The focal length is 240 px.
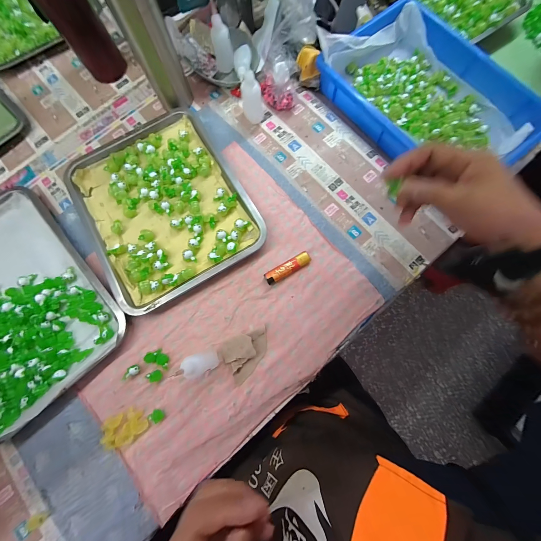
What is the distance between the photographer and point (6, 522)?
34.1 centimetres

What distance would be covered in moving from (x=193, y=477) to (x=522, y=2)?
1040 mm

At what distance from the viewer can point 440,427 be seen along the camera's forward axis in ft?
3.20

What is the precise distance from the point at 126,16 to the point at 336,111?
14.23 inches

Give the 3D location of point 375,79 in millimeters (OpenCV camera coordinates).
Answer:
(207, -379, 471)

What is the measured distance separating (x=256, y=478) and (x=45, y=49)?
872 mm

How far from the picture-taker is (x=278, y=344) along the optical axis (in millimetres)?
367

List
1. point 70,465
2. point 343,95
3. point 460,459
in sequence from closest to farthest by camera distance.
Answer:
point 70,465, point 343,95, point 460,459

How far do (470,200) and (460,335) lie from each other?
1072 mm

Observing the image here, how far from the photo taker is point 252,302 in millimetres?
385

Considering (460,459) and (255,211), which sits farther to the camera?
(460,459)

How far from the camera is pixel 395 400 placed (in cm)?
100.4

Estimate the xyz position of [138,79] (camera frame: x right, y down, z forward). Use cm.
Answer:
(-26.6, -38.7, 48.1)

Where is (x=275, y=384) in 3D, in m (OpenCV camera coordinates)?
(0.007, 0.173, 0.360)

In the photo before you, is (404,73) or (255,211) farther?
(404,73)

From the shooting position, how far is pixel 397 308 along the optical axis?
1.07m

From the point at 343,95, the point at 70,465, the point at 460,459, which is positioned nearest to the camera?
the point at 70,465

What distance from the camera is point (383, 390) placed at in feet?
3.33

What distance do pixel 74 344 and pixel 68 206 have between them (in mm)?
248

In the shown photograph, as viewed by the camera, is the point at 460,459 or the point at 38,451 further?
the point at 460,459

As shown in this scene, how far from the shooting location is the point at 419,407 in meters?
0.99

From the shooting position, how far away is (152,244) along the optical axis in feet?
1.29

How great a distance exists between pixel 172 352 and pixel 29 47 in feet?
2.21
